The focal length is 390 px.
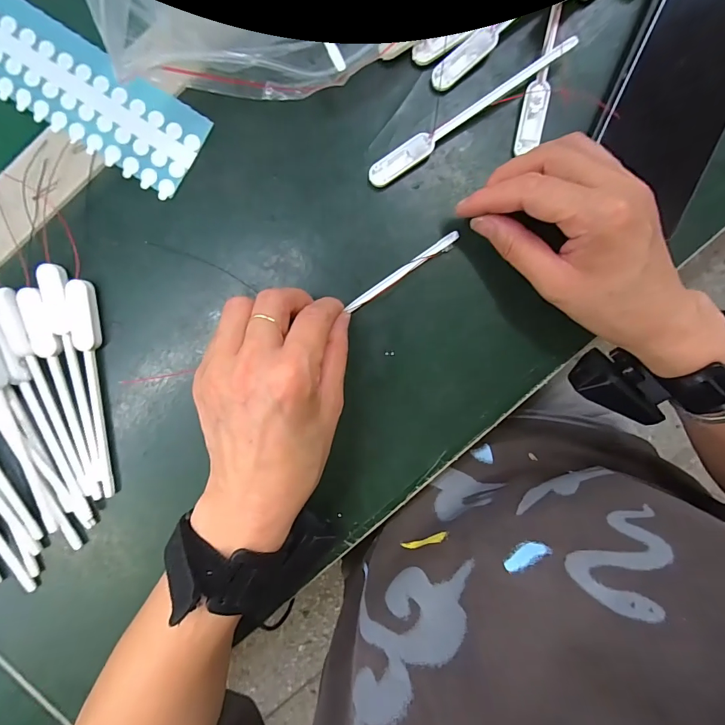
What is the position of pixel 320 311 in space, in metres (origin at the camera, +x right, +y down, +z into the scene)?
(-0.023, -0.028, 0.217)

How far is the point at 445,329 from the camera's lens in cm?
26.9

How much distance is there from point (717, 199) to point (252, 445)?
0.330m

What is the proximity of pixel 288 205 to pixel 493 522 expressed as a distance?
25.0 centimetres

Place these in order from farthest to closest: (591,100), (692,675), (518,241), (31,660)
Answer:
(31,660), (591,100), (518,241), (692,675)

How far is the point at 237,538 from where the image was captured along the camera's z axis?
209 mm

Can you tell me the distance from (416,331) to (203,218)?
0.160 m

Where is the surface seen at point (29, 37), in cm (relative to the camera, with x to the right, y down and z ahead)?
(-20.9, -20.4, 24.7)

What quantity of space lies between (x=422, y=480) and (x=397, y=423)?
4.3 centimetres

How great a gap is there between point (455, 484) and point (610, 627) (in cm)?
15.6

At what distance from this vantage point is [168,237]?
261mm

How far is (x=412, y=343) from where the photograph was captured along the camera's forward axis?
0.884 ft

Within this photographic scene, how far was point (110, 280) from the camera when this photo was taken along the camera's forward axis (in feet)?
0.860

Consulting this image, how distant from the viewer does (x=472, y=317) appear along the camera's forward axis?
267 mm

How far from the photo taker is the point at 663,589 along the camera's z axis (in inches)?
7.40

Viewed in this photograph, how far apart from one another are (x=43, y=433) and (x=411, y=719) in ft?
0.910

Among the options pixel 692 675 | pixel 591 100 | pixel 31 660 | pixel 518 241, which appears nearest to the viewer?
pixel 692 675

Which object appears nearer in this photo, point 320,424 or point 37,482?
point 320,424

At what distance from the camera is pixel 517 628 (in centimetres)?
20.1

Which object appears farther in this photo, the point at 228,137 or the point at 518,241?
the point at 228,137

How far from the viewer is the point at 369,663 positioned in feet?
0.722

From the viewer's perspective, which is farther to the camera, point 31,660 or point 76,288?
point 31,660

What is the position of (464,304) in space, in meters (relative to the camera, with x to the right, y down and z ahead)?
(0.069, -0.039, 0.266)
